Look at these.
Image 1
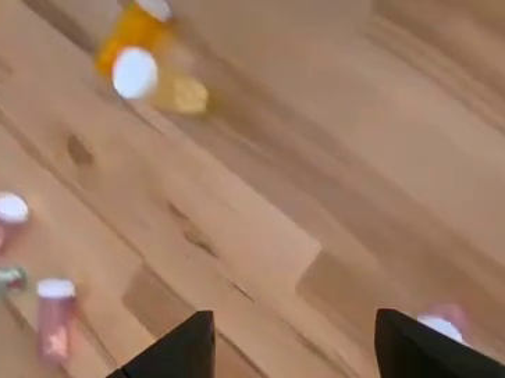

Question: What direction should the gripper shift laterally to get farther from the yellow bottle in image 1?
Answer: Right.

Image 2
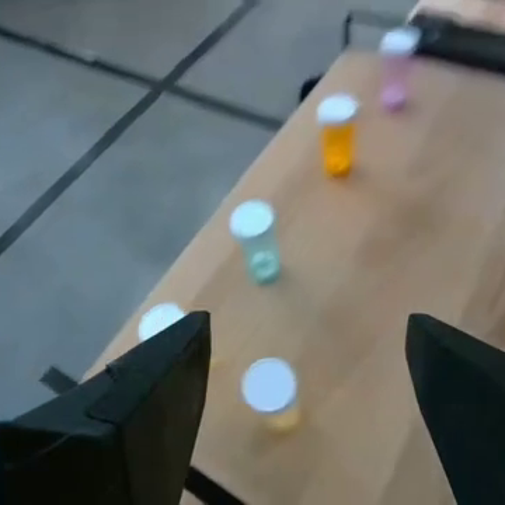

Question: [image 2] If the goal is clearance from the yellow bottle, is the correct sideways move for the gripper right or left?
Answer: Left.

